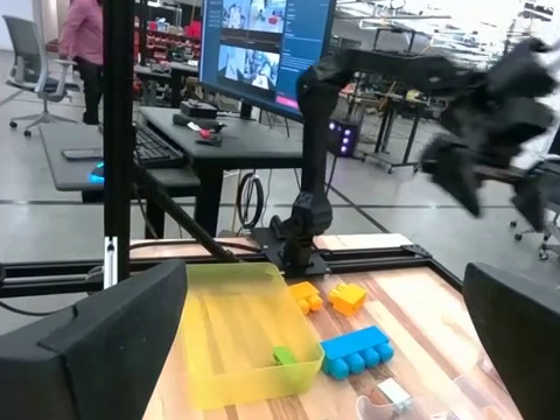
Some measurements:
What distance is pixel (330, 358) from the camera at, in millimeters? 570 mm
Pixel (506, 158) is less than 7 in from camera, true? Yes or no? no
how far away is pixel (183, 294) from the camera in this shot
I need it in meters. 0.107 m
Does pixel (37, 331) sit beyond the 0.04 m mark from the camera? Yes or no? yes
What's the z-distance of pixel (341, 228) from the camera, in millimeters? 3205 mm
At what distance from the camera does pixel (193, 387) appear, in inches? 19.4 in
